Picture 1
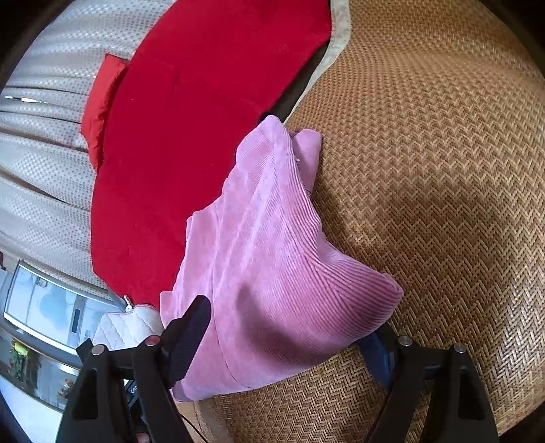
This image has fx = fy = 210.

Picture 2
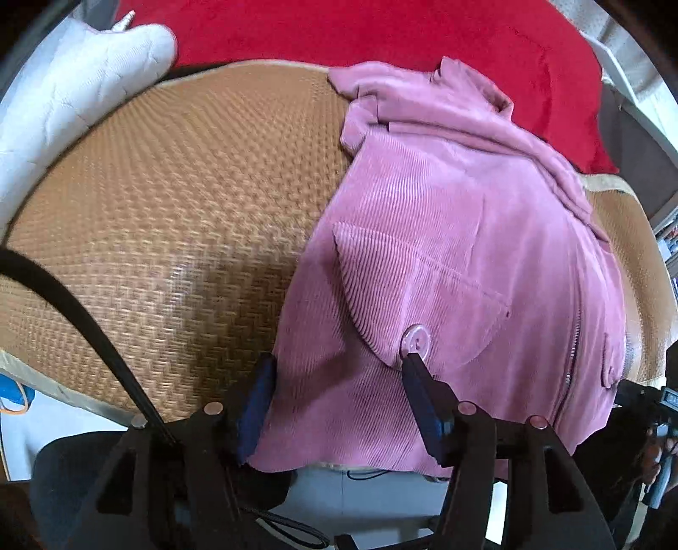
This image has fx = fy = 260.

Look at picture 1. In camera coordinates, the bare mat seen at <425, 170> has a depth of 11 centimeters.
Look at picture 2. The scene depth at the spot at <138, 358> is 12 centimeters.
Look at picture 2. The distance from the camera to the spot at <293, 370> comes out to 11 centimeters.
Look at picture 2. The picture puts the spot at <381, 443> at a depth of 11 centimeters.
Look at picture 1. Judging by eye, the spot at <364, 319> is 8 centimeters from the camera.
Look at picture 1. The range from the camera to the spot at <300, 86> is 32 centimeters.
